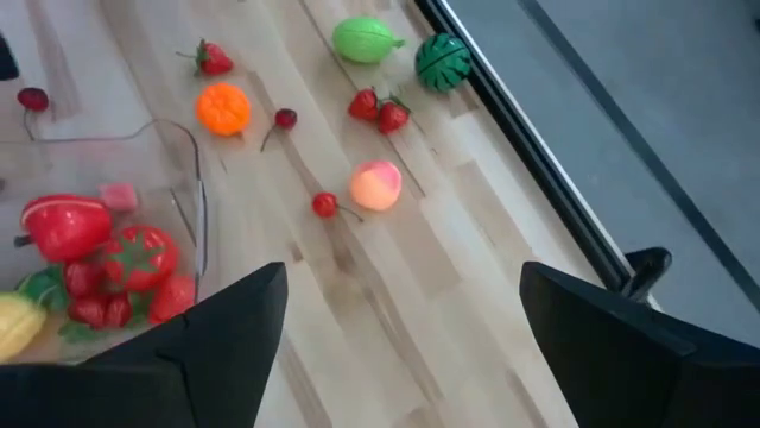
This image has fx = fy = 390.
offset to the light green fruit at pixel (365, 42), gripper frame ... left: 2.6 centimeters, up: 8.2 centimeters, forward: 36.9 centimeters
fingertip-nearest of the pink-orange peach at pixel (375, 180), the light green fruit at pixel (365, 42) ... the pink-orange peach
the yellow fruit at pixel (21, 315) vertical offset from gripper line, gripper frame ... down: 12.3 centimeters
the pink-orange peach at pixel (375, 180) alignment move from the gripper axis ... left: 1.3 centimeters, down: 4.5 centimeters
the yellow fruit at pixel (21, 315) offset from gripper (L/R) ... left: 28.7 centimeters
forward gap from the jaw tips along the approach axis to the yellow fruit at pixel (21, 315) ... 15.4 centimeters
